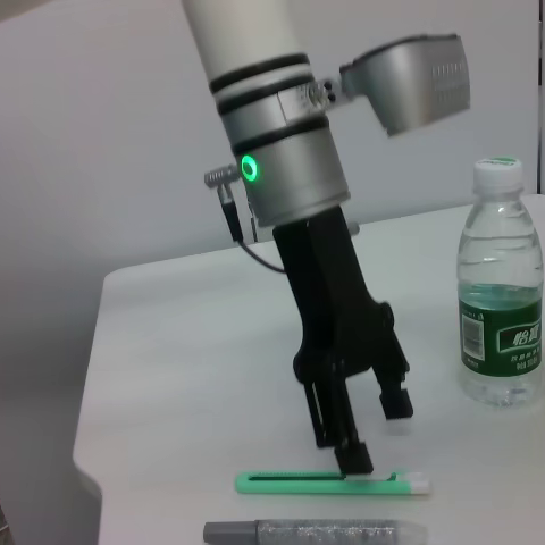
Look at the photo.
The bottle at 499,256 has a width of 5.6 cm.
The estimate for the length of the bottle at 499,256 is 17.9 cm.
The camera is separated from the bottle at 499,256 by 46.7 cm.
